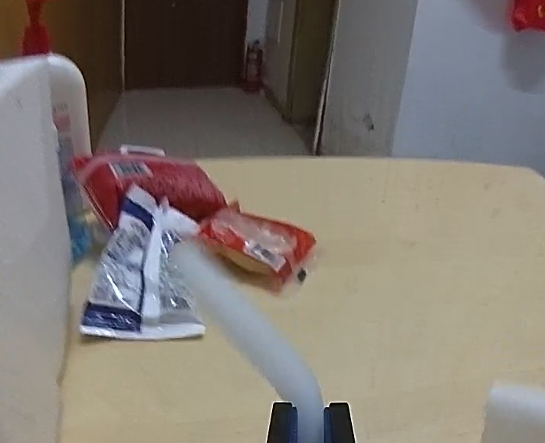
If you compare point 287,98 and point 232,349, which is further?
point 287,98

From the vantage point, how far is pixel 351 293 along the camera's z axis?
0.33 metres

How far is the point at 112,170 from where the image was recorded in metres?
0.34

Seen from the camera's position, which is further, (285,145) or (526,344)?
(285,145)

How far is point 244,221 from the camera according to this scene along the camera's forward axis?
0.35m

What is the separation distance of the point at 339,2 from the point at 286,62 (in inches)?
40.96

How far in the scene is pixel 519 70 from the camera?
1607mm

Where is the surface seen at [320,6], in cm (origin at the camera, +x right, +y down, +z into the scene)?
(27.2, -136.5, 274.9)

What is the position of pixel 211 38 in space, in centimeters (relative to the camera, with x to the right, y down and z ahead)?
(-53.2, -158.6, 384.5)

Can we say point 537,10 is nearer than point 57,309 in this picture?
No

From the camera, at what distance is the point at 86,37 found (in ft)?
7.33

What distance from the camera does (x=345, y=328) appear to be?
0.963 feet

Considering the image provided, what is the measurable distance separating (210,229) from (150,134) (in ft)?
8.88

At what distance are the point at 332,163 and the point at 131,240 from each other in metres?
0.29

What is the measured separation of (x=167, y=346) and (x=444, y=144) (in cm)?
166.2

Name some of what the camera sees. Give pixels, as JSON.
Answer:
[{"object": "white bendy foam strip", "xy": [247, 326]}]

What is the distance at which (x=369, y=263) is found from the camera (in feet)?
1.19

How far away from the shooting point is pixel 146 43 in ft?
12.28
